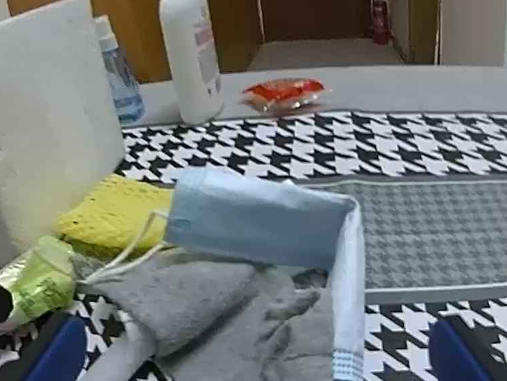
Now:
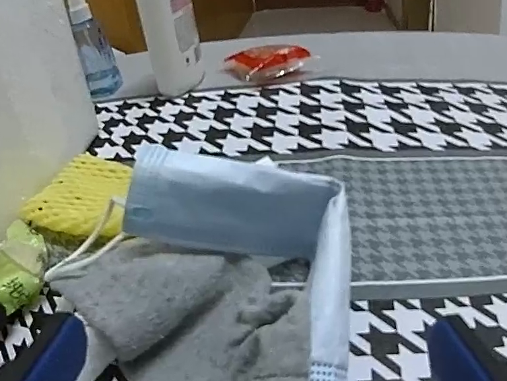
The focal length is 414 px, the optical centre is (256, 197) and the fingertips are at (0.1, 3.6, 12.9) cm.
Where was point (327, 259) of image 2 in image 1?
[344, 265]
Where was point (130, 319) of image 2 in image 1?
[171, 316]
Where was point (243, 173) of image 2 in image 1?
[272, 191]
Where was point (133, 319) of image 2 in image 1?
[174, 316]
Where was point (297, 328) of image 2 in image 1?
[323, 316]
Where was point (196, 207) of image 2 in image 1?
[230, 220]
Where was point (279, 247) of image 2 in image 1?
[301, 258]
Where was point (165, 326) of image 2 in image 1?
[201, 323]
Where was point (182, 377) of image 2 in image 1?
[216, 370]
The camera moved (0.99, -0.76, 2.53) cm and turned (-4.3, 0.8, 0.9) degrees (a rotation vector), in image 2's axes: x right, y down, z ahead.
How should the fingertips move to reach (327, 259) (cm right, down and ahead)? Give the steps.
In image 1: (344, 265)
Lens distortion: small
With the camera's turn undone = (344, 265) rotated by (4.3, -0.8, -0.9) degrees = (338, 232)
Disparity in y = 232 - 259 = -27 px
Pixels from centre = 232 - 197 = 35 px
Depth = (focal length · move down - pixels from centre · move ahead) / disparity = (414 · (-0.76) - 35 · 2.53) / (-27) = (-314.64 - 88.55) / (-27) = -403.19 / (-27) = 14.9 cm
Right of the camera = (x - centre x) · depth / focal length = (327 - 256) · 14.9 / 414 = 2.6 cm
Down from the camera = (y - centre y) · depth / focal length = (259 - 197) · 14.9 / 414 = 2.2 cm
Offset = (right, down, depth) - fingertips = (2.6, 2.2, 14.9) - (0.1, 3.6, 12.9) = (2.5, -1.4, 2.0) cm
Between the fingers? no
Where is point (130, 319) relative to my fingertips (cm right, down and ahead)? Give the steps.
In image 1: (171, 316)
Lens distortion: too large to triangulate
Depth by eye ≈ 14.5 cm
Right of the camera ≈ -4.7 cm
Down from the camera ≈ 4.6 cm
Offset = (right, down, depth) - fingertips = (-4.7, 4.6, 14.5) - (0.1, 3.6, 12.9) = (-4.8, 1.0, 1.6) cm
Between the fingers? maybe
